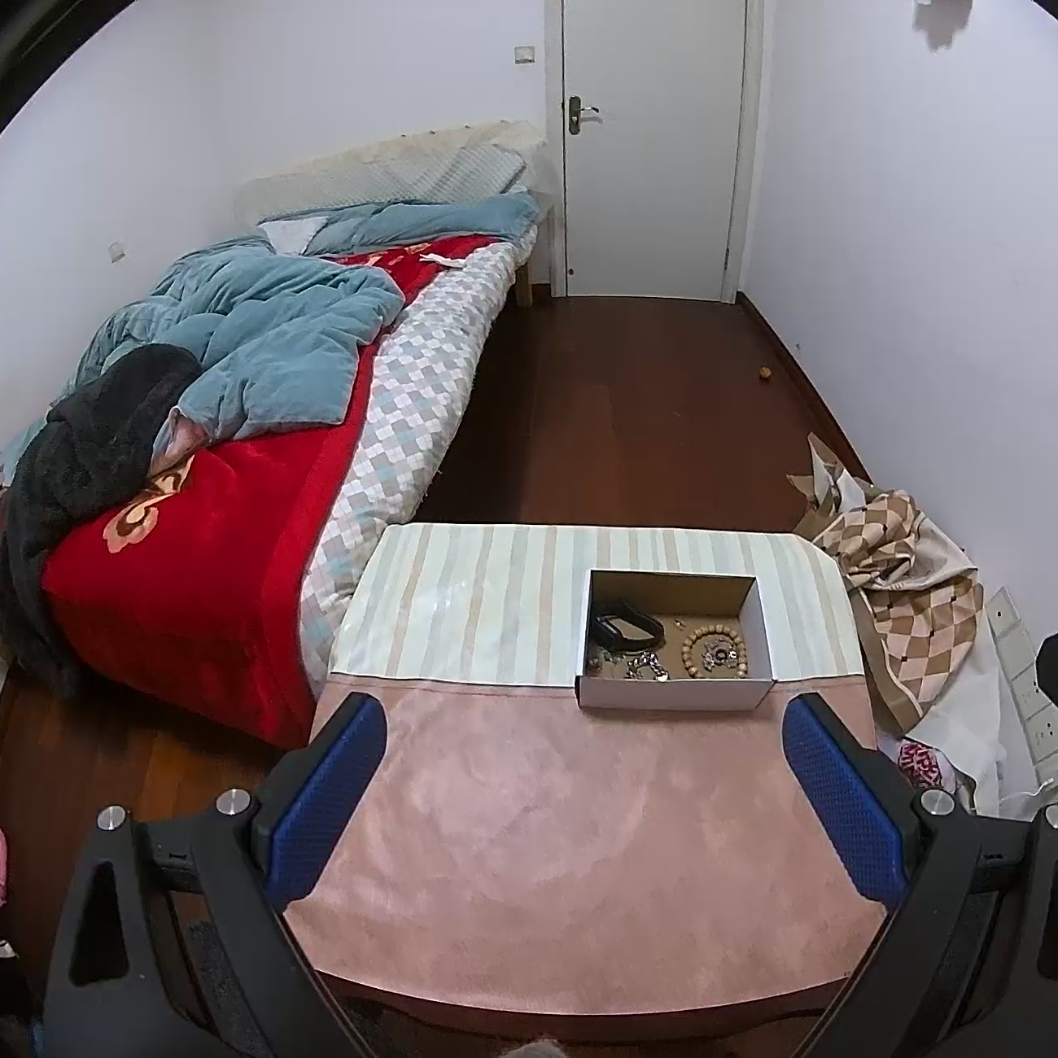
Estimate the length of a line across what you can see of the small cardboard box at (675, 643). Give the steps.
Physical size ≈ 13.8 cm
Opposite edges: (673, 710), (678, 573)
Size in pixels = sqrt((678 - 673)^2 + (710 - 573)^2) = 137 px
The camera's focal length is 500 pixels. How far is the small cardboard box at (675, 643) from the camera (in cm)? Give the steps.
Depth = focal length * physical size / size in pixels = 500 * 13.8 / 137 = 50.4 cm
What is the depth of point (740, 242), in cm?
202.3
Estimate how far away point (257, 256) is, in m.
0.884
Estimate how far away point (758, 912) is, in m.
0.334
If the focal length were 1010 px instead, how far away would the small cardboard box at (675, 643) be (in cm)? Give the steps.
Depth = focal length * physical size / size in pixels = 1010 * 13.8 / 137 = 101.7 cm
